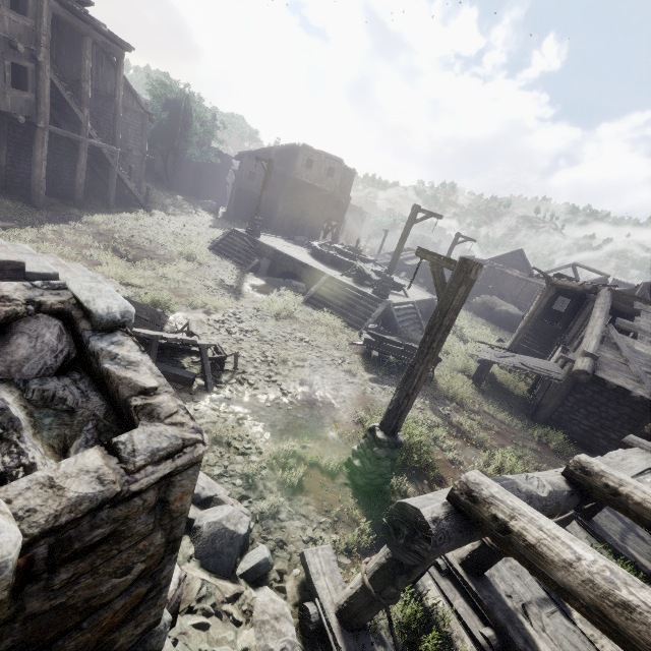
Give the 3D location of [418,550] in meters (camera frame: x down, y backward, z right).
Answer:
(2.04, -2.95, 0.84)

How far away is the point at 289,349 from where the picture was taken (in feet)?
37.1

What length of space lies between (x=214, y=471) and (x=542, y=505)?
195 inches

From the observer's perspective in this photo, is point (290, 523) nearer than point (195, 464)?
No

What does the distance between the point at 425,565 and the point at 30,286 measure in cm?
412

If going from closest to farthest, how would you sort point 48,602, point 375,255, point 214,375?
point 48,602
point 214,375
point 375,255

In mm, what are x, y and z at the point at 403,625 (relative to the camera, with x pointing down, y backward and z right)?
(3786, -4113, 983)

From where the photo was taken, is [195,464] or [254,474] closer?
[195,464]

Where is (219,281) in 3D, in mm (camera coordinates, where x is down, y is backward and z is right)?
(-2045, -15047, -4914)

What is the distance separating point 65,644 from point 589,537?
30.9 feet

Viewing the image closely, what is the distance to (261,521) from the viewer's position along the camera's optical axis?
5.22 metres

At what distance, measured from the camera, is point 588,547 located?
2.39m

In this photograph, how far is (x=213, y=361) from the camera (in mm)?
8891

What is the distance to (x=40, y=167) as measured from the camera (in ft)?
53.5

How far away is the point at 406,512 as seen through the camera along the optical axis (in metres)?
3.11

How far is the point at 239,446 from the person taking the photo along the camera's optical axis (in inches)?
255

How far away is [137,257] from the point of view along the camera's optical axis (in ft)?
52.3

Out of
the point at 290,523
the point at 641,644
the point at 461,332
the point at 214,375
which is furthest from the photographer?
the point at 461,332

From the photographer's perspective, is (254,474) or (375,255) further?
(375,255)

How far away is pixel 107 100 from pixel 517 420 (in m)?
29.3

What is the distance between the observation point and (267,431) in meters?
7.16

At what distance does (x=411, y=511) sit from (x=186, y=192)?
48.4 meters

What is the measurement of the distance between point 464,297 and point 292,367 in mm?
6082
